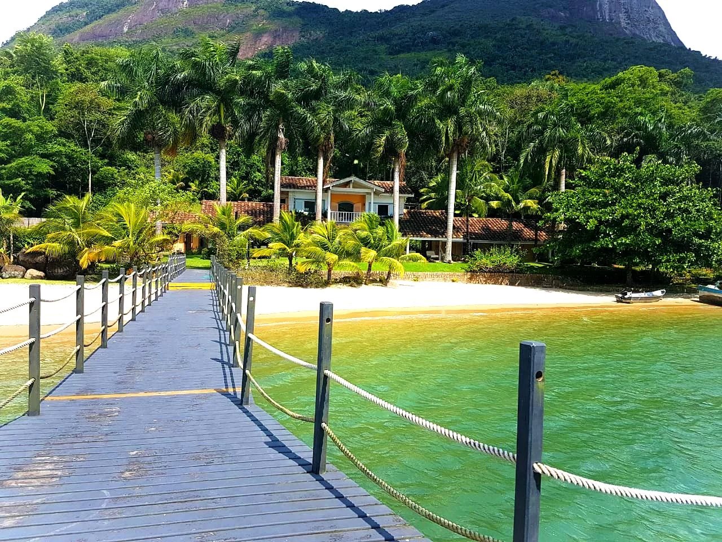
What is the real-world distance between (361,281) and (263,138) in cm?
1341

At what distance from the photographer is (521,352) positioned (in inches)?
88.6

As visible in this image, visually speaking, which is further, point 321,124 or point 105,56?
point 105,56

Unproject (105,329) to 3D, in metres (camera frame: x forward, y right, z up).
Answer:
(9.12, -4.24, -0.98)

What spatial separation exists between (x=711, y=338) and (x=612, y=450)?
14751 mm

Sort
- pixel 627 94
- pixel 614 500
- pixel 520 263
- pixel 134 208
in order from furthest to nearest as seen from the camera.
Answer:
pixel 627 94 → pixel 520 263 → pixel 134 208 → pixel 614 500

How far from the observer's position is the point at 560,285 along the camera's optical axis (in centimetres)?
3409

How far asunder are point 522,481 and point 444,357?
12.9 m

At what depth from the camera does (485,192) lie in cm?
4294

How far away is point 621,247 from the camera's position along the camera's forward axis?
1194 inches

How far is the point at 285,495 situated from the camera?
3742mm

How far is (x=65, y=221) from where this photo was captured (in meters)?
25.3

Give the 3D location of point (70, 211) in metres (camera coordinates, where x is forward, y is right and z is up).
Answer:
(25.56, -13.53, 2.77)

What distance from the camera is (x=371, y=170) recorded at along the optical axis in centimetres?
5262

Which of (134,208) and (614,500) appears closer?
(614,500)

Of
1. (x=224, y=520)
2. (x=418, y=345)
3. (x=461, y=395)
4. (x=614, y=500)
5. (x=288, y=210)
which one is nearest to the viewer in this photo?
(x=224, y=520)

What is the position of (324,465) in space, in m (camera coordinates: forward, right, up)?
(4.25, -0.29, -1.50)

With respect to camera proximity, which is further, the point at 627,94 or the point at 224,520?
the point at 627,94

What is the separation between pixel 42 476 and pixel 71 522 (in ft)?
3.20

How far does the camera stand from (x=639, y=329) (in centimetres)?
2155

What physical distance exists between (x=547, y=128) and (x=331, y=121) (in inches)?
627

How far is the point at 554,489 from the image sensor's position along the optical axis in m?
7.27

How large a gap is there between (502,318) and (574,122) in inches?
918
